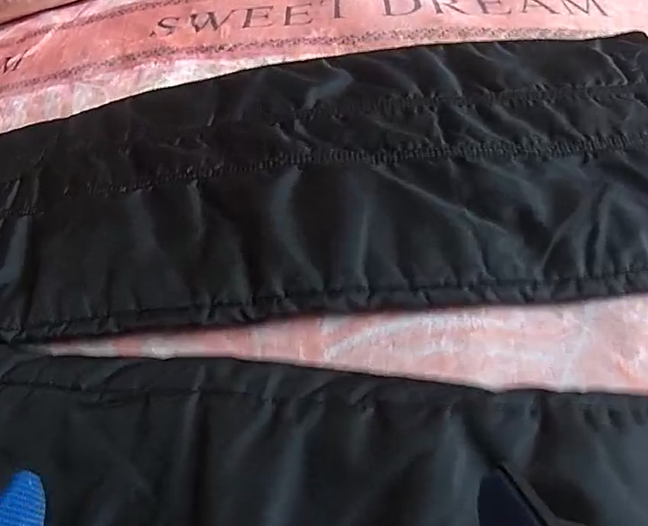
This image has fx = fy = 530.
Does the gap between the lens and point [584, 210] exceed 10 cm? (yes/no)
Yes
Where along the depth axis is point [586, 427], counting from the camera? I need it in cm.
19.0 cm
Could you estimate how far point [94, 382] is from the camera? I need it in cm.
23.6 cm
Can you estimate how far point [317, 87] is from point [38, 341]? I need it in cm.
22.9 cm
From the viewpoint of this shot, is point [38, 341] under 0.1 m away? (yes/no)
No
